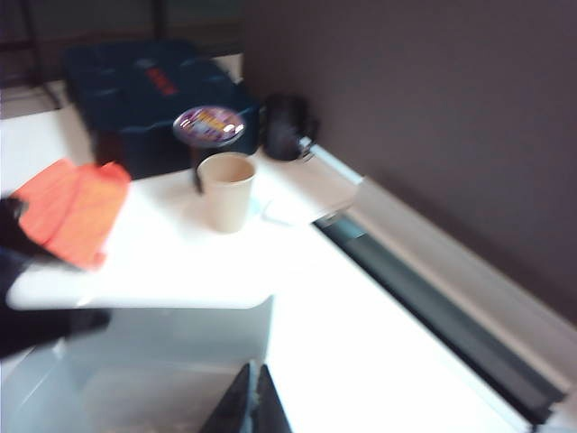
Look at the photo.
1. Could you estimate how far pixel x=444, y=342 is from the camera? Answer in cm.
Approx. 48.1cm.
2. What's the distance from my viewpoint to pixel x=157, y=98? Answer in cm.
Approx. 68.4cm.
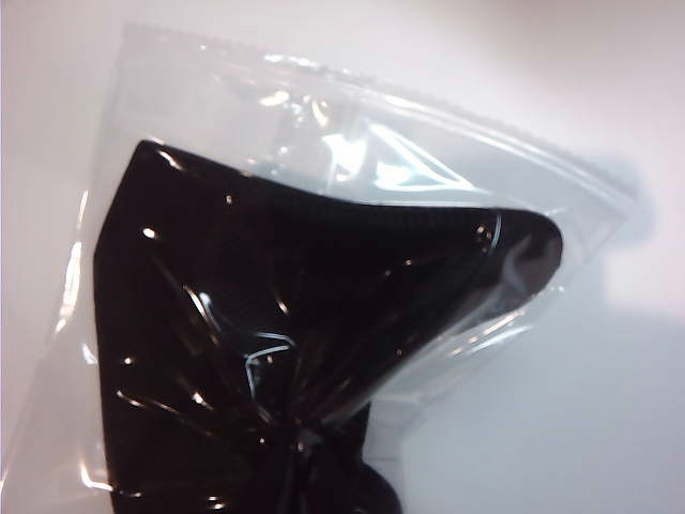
3. Could you estimate how far pixel x=611, y=69 is from the camera? Answer in cm.
Approx. 13.1cm.
4. What's the distance from my viewpoint to pixel x=14, y=448? Answer in cm.
Approx. 16.3cm.
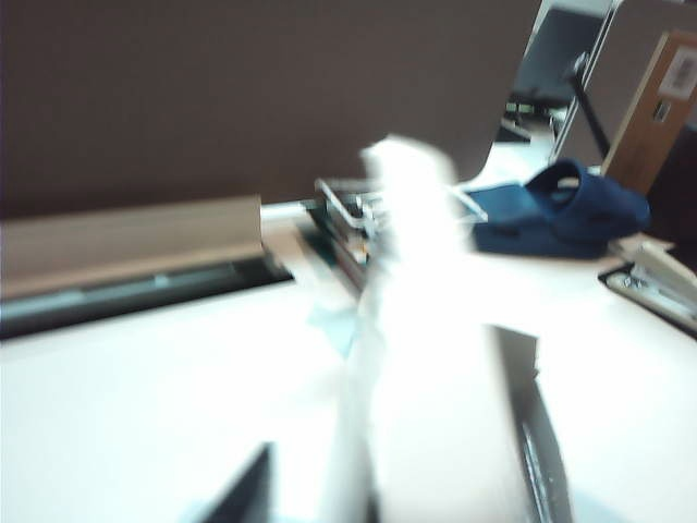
5. Could you estimate how far pixel x=650, y=71 is from the camera? Answer in cm.
Approx. 68.7cm.
6. What's the distance from my viewpoint to pixel x=559, y=197? Answer in cm.
Approx. 69.0cm.
